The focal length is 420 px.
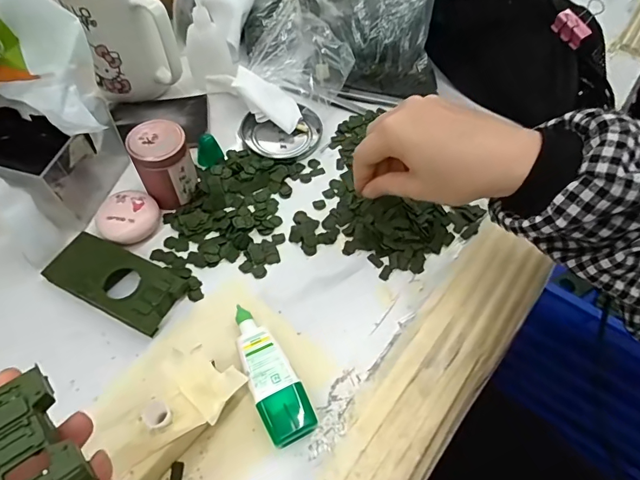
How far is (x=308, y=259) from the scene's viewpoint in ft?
1.15

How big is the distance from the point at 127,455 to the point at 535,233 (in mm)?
269

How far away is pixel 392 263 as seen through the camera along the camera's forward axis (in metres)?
0.35

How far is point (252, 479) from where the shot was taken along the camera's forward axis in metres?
0.26

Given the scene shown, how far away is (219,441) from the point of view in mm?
273

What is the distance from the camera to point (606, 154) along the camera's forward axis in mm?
226

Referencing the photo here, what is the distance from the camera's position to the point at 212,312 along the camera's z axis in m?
0.32

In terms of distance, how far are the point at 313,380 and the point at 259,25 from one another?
38.5 cm

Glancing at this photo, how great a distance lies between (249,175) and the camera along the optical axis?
381 millimetres

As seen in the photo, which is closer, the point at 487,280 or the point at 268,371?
the point at 268,371

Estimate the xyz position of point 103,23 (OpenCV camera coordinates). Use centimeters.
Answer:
(-18.8, -18.9, 36.6)

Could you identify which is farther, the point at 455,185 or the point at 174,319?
the point at 174,319

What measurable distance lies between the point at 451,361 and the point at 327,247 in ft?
0.43

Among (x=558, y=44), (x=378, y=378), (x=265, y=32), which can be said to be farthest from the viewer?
(x=265, y=32)

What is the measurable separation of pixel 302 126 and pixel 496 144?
0.717 ft

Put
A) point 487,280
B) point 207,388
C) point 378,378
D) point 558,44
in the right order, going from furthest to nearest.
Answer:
point 558,44, point 487,280, point 378,378, point 207,388

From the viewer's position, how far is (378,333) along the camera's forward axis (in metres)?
0.32

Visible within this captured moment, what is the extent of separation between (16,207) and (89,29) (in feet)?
0.58

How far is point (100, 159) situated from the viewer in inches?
15.20

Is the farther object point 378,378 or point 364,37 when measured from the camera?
point 364,37

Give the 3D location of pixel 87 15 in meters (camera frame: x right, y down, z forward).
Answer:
(-0.198, -0.191, 0.358)

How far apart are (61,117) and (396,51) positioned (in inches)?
12.07

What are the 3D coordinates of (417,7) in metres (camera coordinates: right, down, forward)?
(0.097, -0.231, 0.417)
